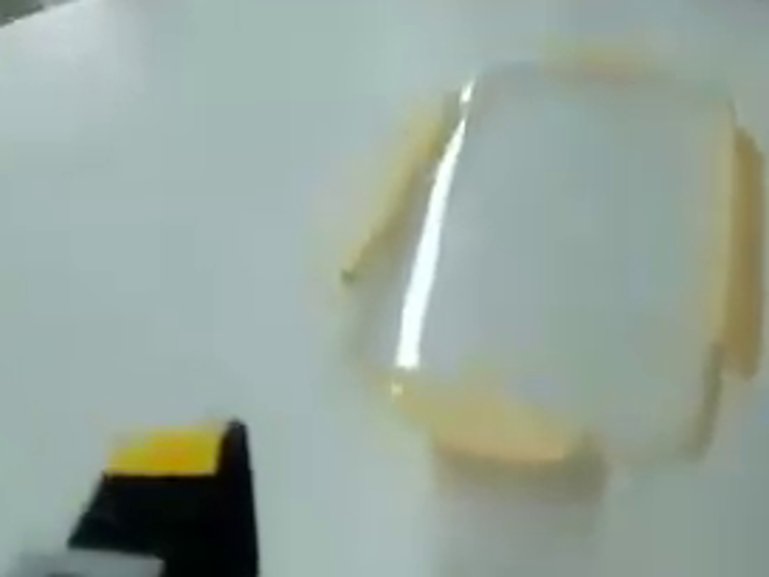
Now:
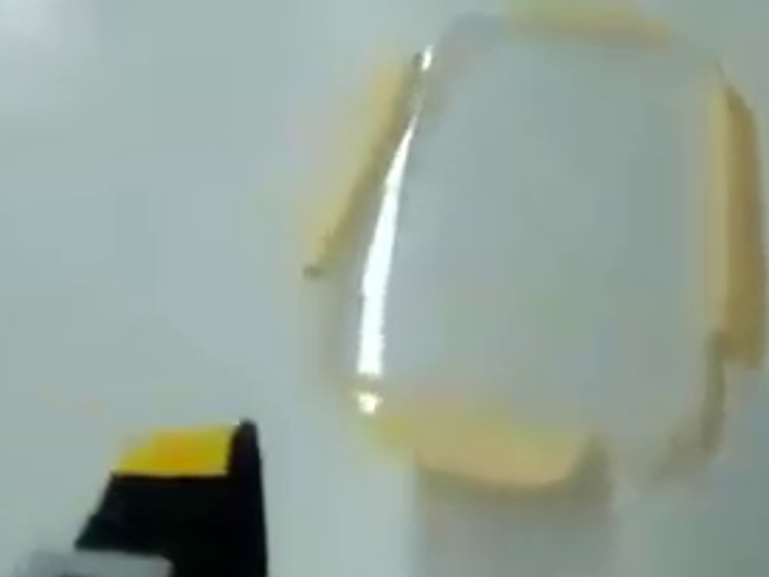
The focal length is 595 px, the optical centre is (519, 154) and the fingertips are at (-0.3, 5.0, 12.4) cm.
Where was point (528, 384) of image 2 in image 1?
[540, 377]
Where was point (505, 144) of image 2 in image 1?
[532, 174]
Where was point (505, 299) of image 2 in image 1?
[525, 305]
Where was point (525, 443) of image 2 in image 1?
[532, 428]
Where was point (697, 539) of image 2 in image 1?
[685, 531]
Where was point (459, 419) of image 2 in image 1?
[474, 404]
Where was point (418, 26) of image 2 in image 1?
[455, 68]
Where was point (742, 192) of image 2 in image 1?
[746, 224]
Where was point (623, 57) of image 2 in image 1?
[644, 98]
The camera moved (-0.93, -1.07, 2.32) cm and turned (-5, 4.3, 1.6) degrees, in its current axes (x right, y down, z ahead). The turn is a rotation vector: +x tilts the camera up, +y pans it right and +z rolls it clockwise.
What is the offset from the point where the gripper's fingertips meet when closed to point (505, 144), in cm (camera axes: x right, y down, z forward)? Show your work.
In image 1: (532, 174)
Lens distortion: small
With the camera's turn undone = (532, 174) rotated by (5, -4.3, -1.6) degrees = (487, 122)
Disparity in y = 122 - 144 = -22 px
Pixels from centre = 122 - 154 = -32 px
Depth = (focal length * move down - pixels from centre * move ahead) / disparity = (595 * (-1.07) - (-32) * 2.32) / (-22) = (-636.65 - (-74.24)) / (-22) = -562.41 / (-22) = 25.6 cm
Right of the camera = (x - centre x) * depth / focal length = (505 - 519) * 25.6 / 595 = -0.6 cm
Down from the camera = (y - centre y) * depth / focal length = (144 - 154) * 25.6 / 595 = -0.4 cm
Offset = (right, down, depth) - fingertips = (-0.6, -0.4, 25.6) - (-0.3, 5.0, 12.4) = (-0.3, -5.4, 13.2) cm
Between the fingers? no
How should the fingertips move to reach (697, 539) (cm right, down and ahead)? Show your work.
In image 1: (685, 531)
Lens distortion: too large to triangulate
Depth ~ 14.5 cm
Right of the camera ~ 5.3 cm
Down from the camera ~ 11.5 cm
Offset = (right, down, depth) - fingertips = (5.3, 11.5, 14.5) - (-0.3, 5.0, 12.4) = (5.6, 6.5, 2.1) cm
Between the fingers? no
